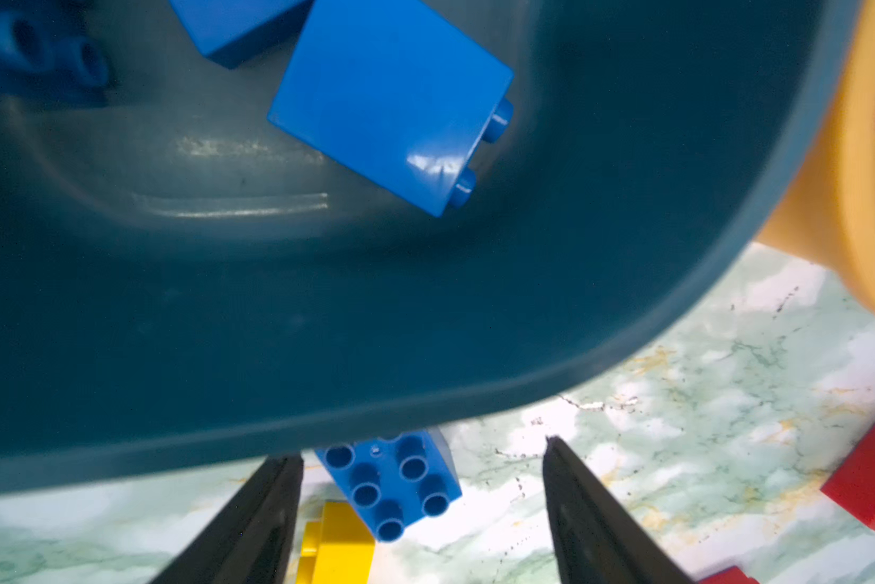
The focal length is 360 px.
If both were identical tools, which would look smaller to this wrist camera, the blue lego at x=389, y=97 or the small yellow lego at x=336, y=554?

the small yellow lego

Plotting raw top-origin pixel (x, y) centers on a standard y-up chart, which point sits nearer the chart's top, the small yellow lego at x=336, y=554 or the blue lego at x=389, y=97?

the small yellow lego

